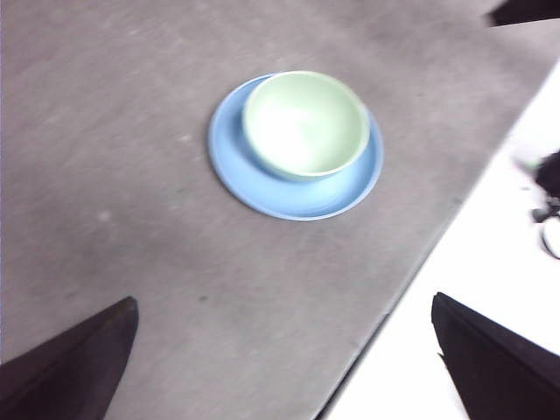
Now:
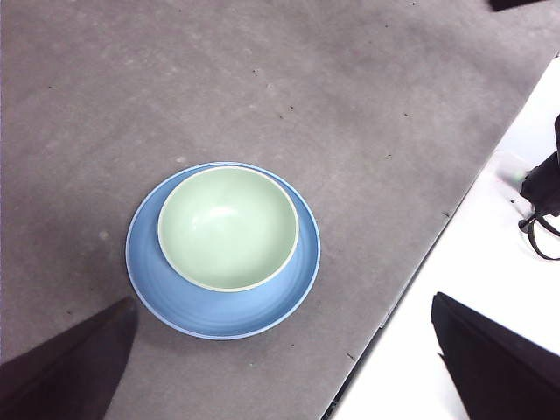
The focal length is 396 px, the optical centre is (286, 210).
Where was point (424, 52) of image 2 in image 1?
[441, 28]
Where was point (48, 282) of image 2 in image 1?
[48, 262]
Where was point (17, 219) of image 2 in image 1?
[15, 195]
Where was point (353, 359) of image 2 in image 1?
[357, 347]
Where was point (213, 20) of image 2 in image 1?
out of view
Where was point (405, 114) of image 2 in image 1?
[419, 94]
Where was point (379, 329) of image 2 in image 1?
[386, 315]
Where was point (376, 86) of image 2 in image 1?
[390, 63]
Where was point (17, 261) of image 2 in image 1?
[16, 239]
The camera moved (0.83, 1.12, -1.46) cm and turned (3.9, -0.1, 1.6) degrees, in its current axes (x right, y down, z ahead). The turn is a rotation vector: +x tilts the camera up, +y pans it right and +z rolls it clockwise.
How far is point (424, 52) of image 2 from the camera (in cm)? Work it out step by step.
Match in image 1: (441, 28)
Lens distortion: small
Corrected for the turn = (441, 28) rotated by (-3.9, 0.1, -1.6) degrees = (433, 56)
Parallax in x = 433 - 424 = 9 px, too small to triangulate
Depth ≈ 64.4 cm
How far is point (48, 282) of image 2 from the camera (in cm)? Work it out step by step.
Match in image 1: (48, 262)
Lens distortion: small
Corrected for the turn = (48, 262) rotated by (-3.9, 0.1, -1.6) degrees = (48, 296)
Parallax in y = 296 - 282 = 14 px
Pixels from centre = 296 - 210 = 86 px
Depth = (focal length × move down - pixels from centre × move ahead) / parallax = (396 × 1.12 - 86 × (-1.46)) / 14 = (443.52 - (-125.56)) / 14 = 569.08 / 14 = 40.6 cm
